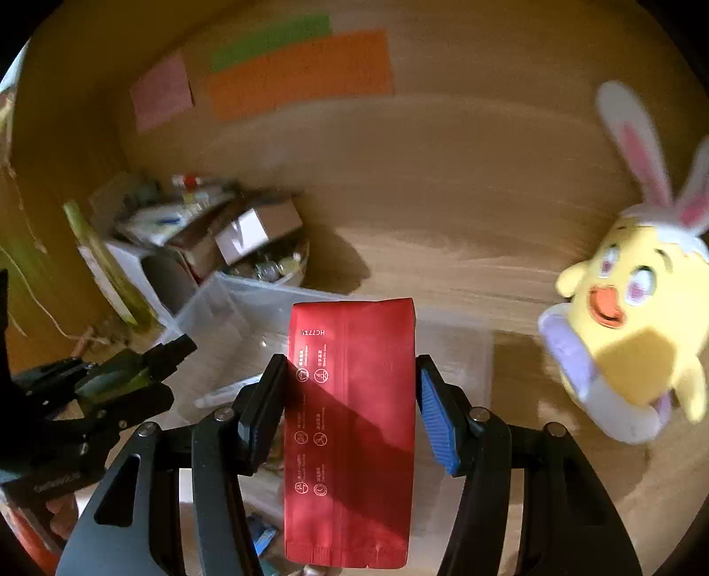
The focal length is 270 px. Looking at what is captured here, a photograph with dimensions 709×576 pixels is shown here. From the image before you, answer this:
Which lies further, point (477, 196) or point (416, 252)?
point (416, 252)

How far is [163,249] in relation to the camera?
0.242 metres

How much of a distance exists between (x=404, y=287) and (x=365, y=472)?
25.7 centimetres

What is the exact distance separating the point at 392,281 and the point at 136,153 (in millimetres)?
469

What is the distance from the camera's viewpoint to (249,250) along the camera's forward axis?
26.6cm

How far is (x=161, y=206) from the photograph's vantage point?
27.0 centimetres

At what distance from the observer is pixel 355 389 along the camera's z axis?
0.102 metres

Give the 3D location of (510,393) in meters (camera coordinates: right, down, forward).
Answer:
(0.146, 0.090, 0.206)

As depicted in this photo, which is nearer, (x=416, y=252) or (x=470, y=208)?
(x=470, y=208)

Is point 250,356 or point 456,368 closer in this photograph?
point 456,368

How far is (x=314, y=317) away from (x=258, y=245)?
6.70 inches

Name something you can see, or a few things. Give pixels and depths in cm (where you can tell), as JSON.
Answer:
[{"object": "flat red packet", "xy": [350, 426], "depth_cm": 9.8}, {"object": "bottle", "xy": [114, 380]}, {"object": "bin", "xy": [212, 306], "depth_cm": 25.5}, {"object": "yellow bunny-eared plush", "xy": [629, 337]}]

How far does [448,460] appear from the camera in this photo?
6.9cm

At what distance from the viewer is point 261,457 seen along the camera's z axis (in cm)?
7.2

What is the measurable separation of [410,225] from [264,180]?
17.7 cm

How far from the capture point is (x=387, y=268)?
321 millimetres

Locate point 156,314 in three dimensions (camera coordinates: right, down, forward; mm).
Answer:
(-284, 30, 331)

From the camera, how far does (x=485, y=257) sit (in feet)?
0.870
